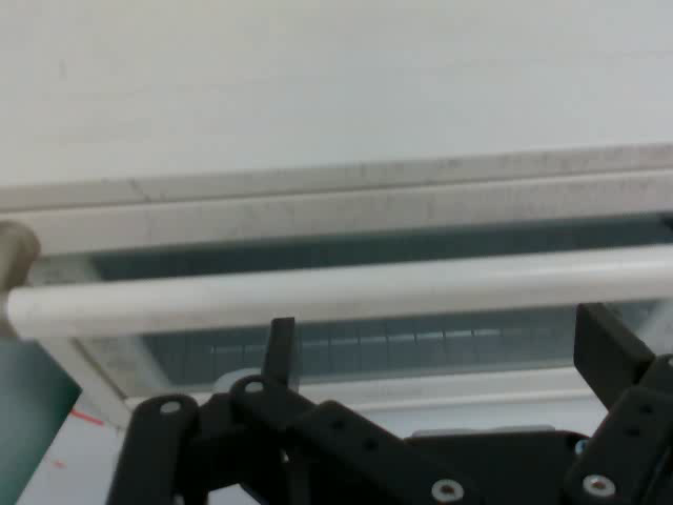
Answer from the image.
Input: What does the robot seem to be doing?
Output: It seems to be reaching for the pale horizontal bar, perhaps to grip or pull it.
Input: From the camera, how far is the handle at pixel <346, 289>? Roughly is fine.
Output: approximately 25 cm
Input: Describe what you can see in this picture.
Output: A black gripper with visible screws reaches up from the bottom of the view toward a pale, horizontal rounded bar. Behind the bar is a whitish framed surface with a darker grey-green strip showing a faint grid of lines. At the lower left there is a dark green area and a white surface with small red marks.
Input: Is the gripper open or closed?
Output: It is open.
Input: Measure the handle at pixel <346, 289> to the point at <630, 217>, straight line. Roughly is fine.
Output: approximately 14 cm
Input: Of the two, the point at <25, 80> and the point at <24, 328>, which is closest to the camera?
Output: the point at <24, 328>
